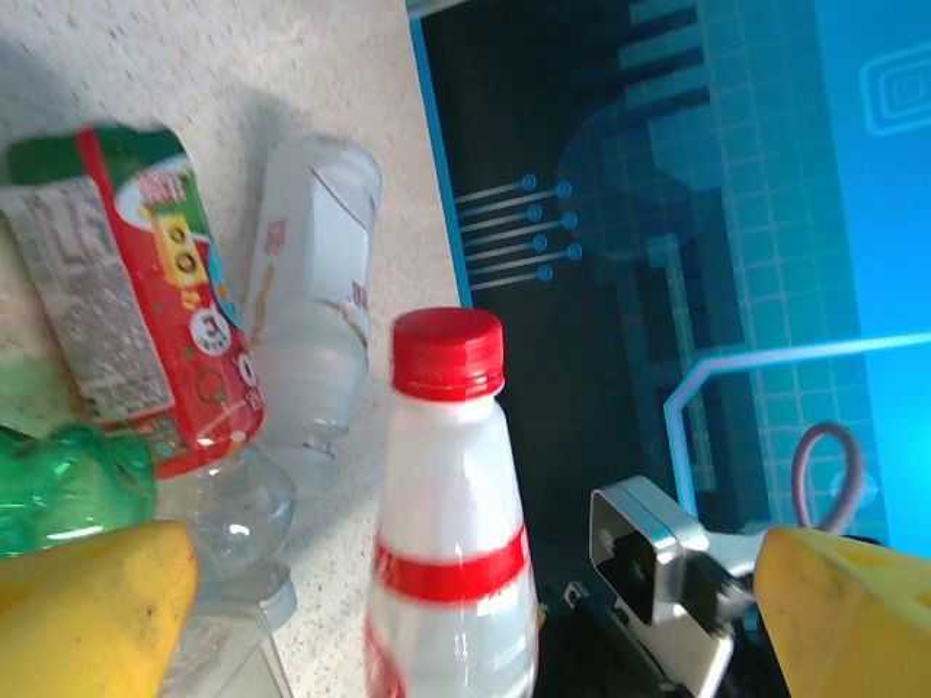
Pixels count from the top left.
Prompt: To put a marker next to the green bottle @ (76, 483) on the side nearest the red cap @ (447, 349), should it go on the right or left of the green bottle @ (76, 483) in the photo?
Response: Right

Prompt: If the green bottle @ (76, 483) tows the red cap @ (447, 349) behind it, which way is the pair heading in the image, right or left?
Response: Left

Prompt: In pixel coordinates with the origin at the top-left and y increasing downward, which has the larger y value: the green bottle @ (76, 483) or the white bottle @ (451, 614)?
Response: The white bottle

